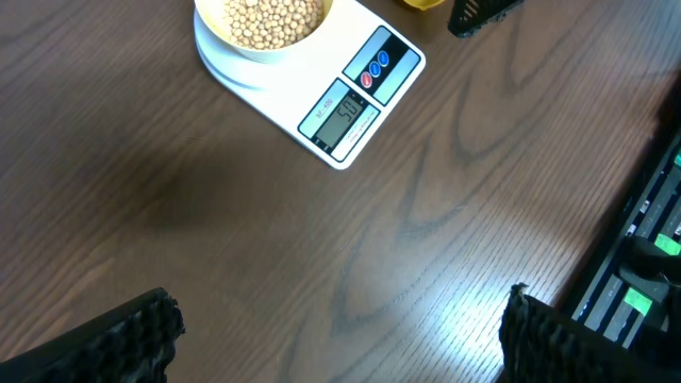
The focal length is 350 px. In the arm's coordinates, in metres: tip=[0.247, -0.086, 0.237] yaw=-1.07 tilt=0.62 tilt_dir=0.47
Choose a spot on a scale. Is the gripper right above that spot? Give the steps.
Scale: pixel (327, 92)
Spot straight below the gripper: (336, 268)
Gap right in the picture ≈ -0.012 m
Gap up in the picture ≈ 0.172 m
Picture right, in the arm's axes = (cos(yaw), sin(yaw)) = (cos(-1.07), sin(-1.07)) = (0.480, -0.877)
Picture up, in the arm's axes = (-sin(yaw), cos(yaw)) = (0.877, 0.480)
Move = gap right · picture right + gap up · picture up = -0.012 · (0.480, -0.877) + 0.172 · (0.877, 0.480) = (0.145, 0.093) m
Target = tip + move = (0.247, -0.086) + (0.145, 0.093) = (0.392, 0.007) m
Distance to move = √(0.145² + 0.093²) = 0.172 m
Lined up (within 0.02 m)? 0.172 ≥ 0.02, so no
